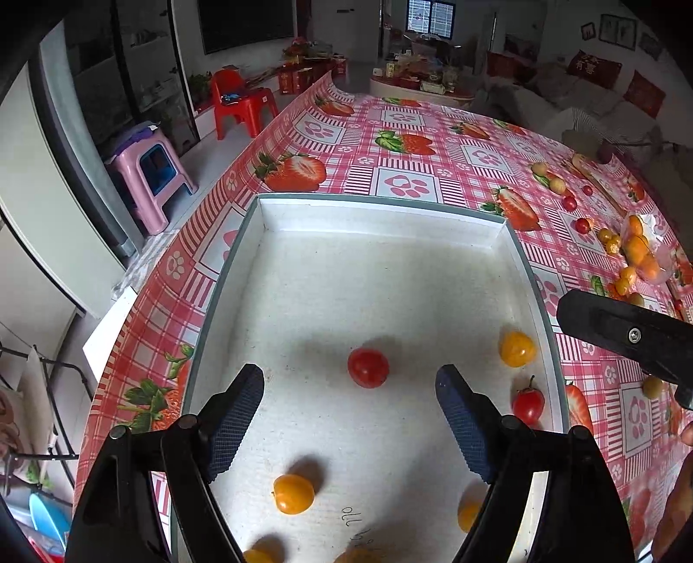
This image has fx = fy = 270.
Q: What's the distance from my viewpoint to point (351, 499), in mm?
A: 112 millimetres
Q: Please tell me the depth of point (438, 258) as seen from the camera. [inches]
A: 8.0 inches
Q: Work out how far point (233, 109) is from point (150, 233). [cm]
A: 105.1 centimetres
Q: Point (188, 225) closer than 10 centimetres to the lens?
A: No
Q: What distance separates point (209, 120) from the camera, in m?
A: 1.462 metres
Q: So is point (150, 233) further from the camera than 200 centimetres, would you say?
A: No
